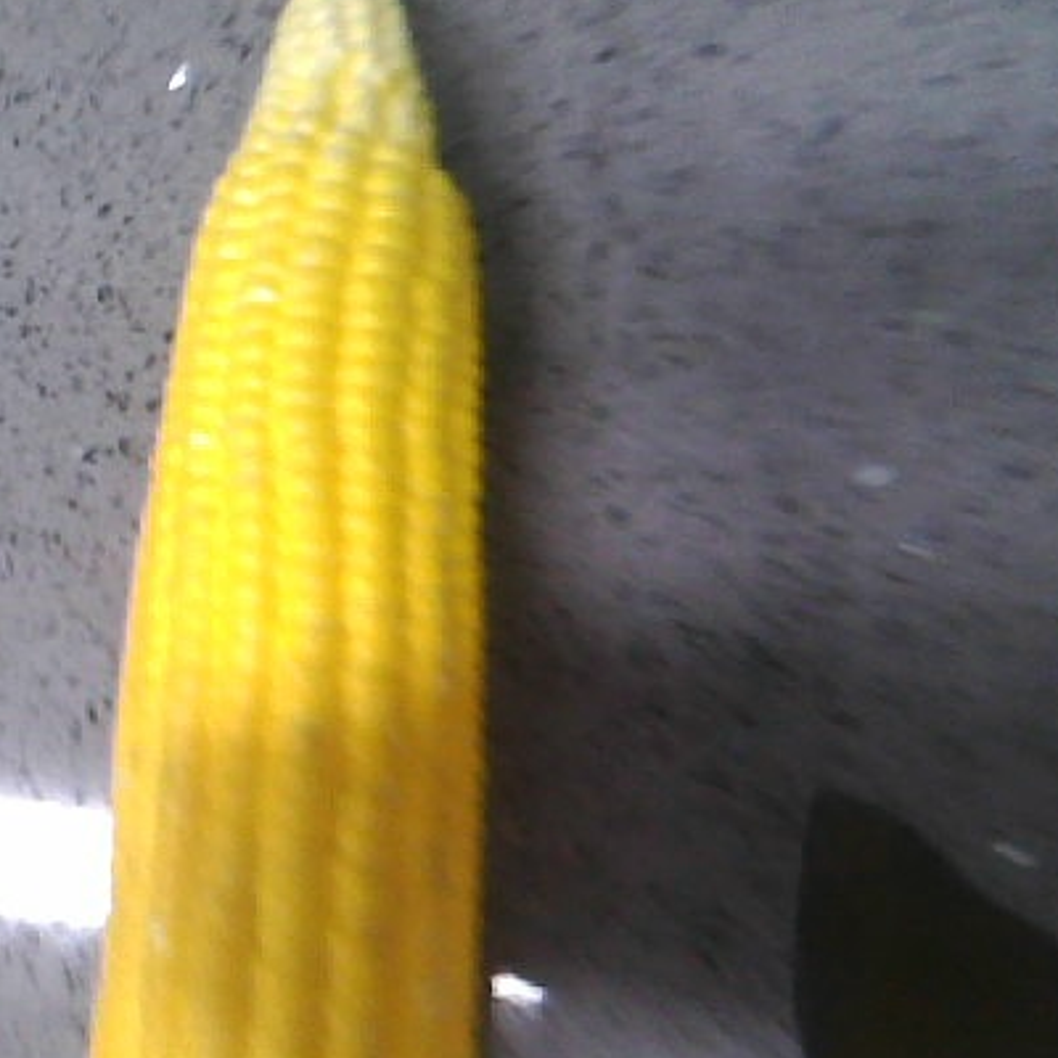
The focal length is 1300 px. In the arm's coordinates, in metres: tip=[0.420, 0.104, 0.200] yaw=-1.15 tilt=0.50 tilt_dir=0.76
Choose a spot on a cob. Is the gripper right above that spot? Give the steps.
Cob: at (286, 1014)
Going straight down, the gripper lands at: (468, 883)
Gap right in the image ≈ -0.020 m
Gap up in the image ≈ -0.013 m
Image right, in the arm's axes = (cos(yaw), sin(yaw)) = (cos(-1.15), sin(-1.15)) = (0.408, -0.913)
Image up, in the arm's axes = (-sin(yaw), cos(yaw)) = (0.913, 0.408)
Move = gap right × image right + gap up × image up = -0.020 × (0.408, -0.913) + (-0.013) × (0.913, 0.408) = (-0.020, 0.013) m
Goal = tip + move = (0.420, 0.104) + (-0.020, 0.013) = (0.400, 0.117) m
Distance to move = √((-0.020)² + 0.013²) = 0.024 m
Lined up (within 0.02 m)? 0.024 ≥ 0.02, so no
